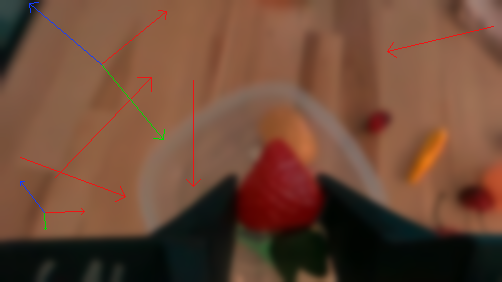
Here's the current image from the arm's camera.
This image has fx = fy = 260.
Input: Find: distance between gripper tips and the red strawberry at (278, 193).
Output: The red strawberry at (278, 193) is located 0.8 inches from the end effector's fingertips.
